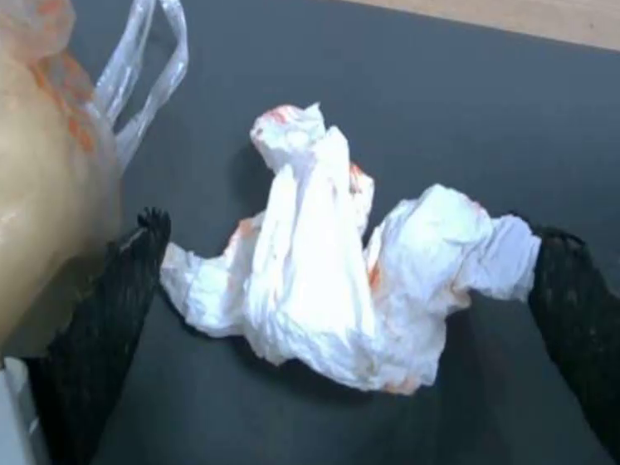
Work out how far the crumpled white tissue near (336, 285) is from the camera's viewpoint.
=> 10.0 centimetres
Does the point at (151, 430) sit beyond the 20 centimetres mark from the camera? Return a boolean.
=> False
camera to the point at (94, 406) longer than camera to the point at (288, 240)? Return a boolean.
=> False
